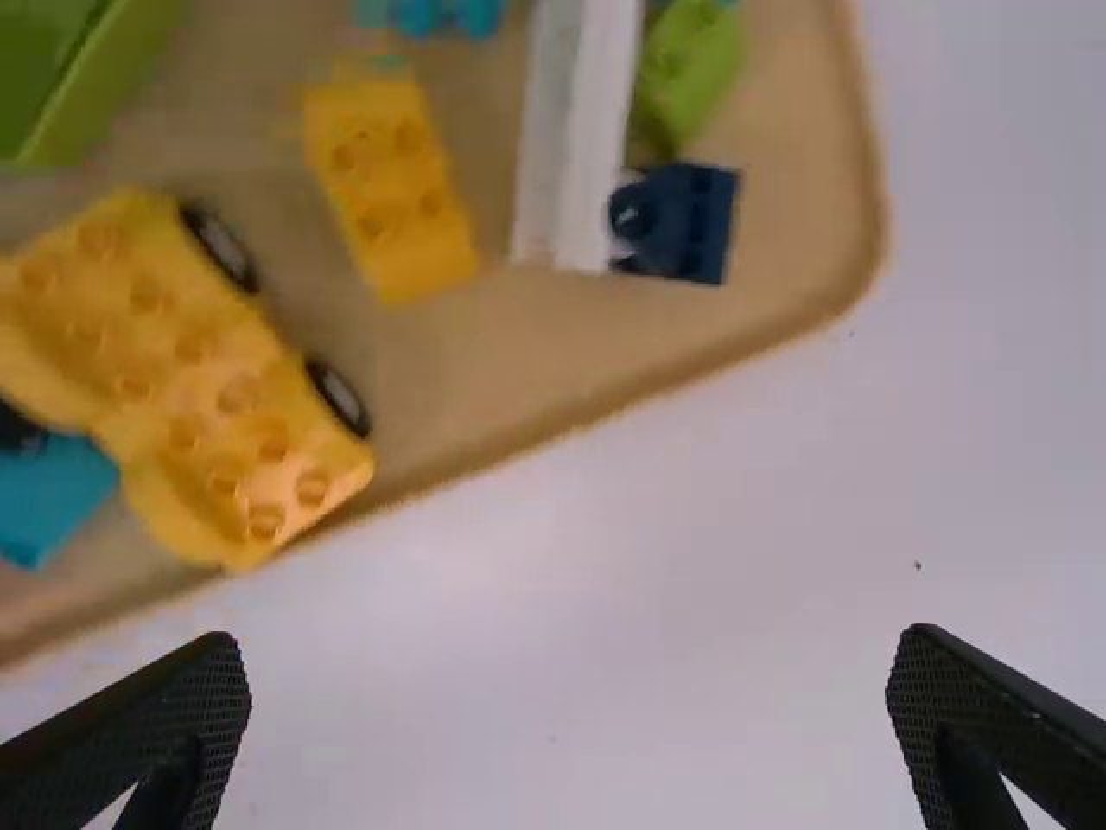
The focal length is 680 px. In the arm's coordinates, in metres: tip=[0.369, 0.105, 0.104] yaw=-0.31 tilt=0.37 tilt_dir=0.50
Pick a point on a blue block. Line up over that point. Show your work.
Blue block: at (674, 217)
Going straight down, the gripper lands at: (465, 453)
Gap right in the image ≈ 0.054 m
Gap up in the image ≈ 0.071 m
Image right, in the arm's axes = (cos(yaw), sin(yaw)) = (cos(-0.31), sin(-0.31)) = (0.952, -0.305)
Image up, in the arm's axes = (-sin(yaw), cos(yaw)) = (0.305, 0.952)
Move = gap right × image right + gap up × image up = 0.054 × (0.952, -0.305) + 0.071 × (0.305, 0.952) = (0.073, 0.051) m
Goal = tip + move = (0.369, 0.105) + (0.073, 0.051) = (0.442, 0.156) m
Distance to move = √(0.073² + 0.051²) = 0.089 m
Lined up already (within 0.02 m)? 0.089 ≥ 0.02, so no
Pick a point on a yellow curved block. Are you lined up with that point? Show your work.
Yellow curved block: at (132, 346)
Going straight down, the gripper lands at: (465, 453)
Gap right in the image ≈ -0.086 m
Gap up in the image ≈ 0.039 m
Image right, in the arm's axes = (cos(yaw), sin(yaw)) = (cos(-0.31), sin(-0.31)) = (0.952, -0.305)
Image up, in the arm's axes = (-sin(yaw), cos(yaw)) = (0.305, 0.952)
Move = gap right × image right + gap up × image up = -0.086 × (0.952, -0.305) + 0.039 × (0.305, 0.952) = (-0.070, 0.063) m
Goal = tip + move = (0.369, 0.105) + (-0.070, 0.063) = (0.299, 0.168) m
Distance to move = √((-0.070)² + 0.063²) = 0.094 m
Lined up (within 0.02 m)? 0.094 ≥ 0.02, so no
